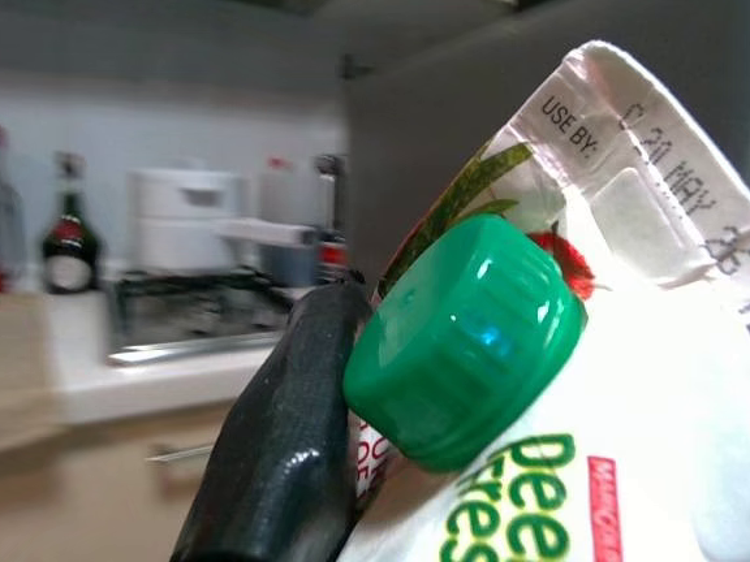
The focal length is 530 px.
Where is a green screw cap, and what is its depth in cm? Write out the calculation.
Pixel: (475, 328)
Edges: (385, 436), (542, 250)
Size in pixels = √((542 - 385)² + (436 - 250)²) = 243 px
Real size ≈ 3.0 cm
Depth = focal length · real size / size in pixels = 530 · 3.0 / 243 = 6.5 cm
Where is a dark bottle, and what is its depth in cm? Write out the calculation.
Pixel: (70, 249)
Edges: (71, 154), (71, 293)
Size in pixels = 293 - 154 = 139 px
Real size ≈ 23.2 cm
Depth = focal length · real size / size in pixels = 530 · 23.2 / 139 = 88.5 cm
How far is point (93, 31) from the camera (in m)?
0.937
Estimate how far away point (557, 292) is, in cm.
6.5
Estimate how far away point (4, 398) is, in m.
0.462
